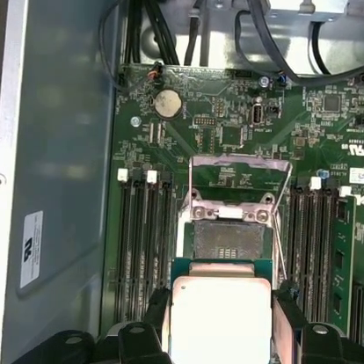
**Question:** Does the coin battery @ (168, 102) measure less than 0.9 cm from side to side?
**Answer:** No

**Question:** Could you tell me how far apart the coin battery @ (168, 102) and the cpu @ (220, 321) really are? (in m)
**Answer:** Roughly 0.159 m

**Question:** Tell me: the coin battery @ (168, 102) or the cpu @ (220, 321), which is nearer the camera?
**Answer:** The cpu

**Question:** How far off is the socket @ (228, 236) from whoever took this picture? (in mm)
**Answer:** Roughly 256 mm

